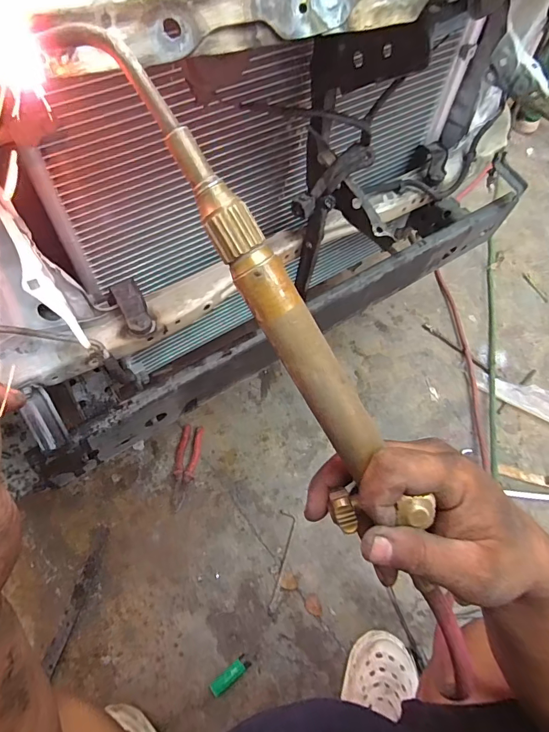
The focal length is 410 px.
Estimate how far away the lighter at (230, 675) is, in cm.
75.5
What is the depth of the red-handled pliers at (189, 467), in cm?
93.9
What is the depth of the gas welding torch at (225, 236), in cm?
22.2
